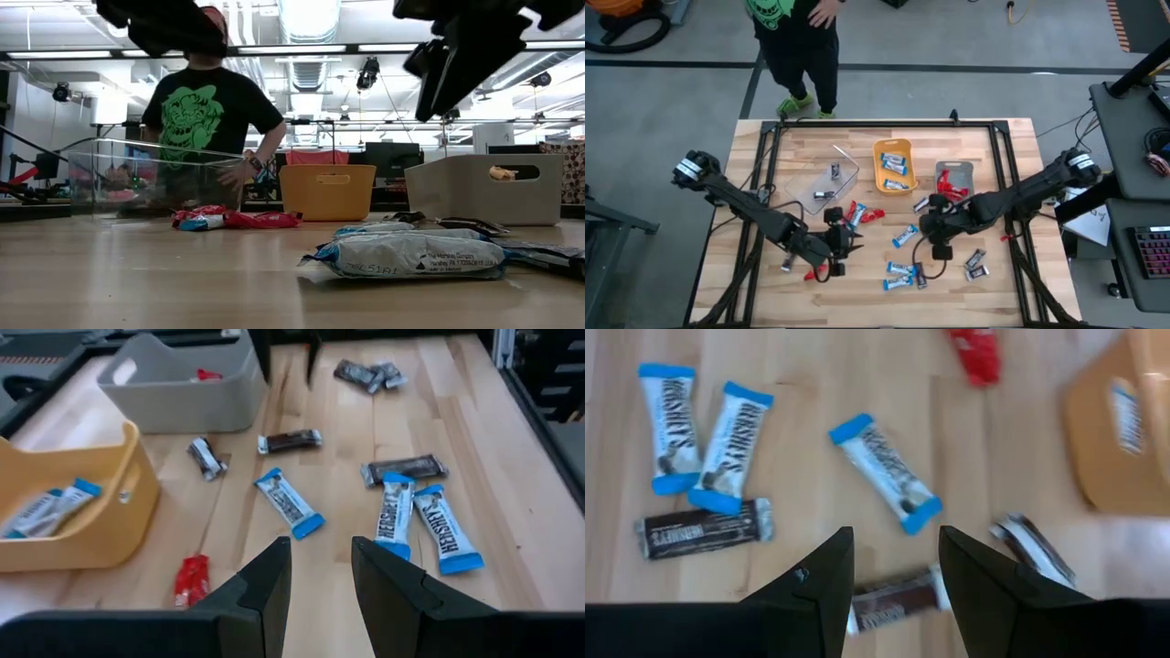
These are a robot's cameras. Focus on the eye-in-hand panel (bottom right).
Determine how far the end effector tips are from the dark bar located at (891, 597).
4.2 in away.

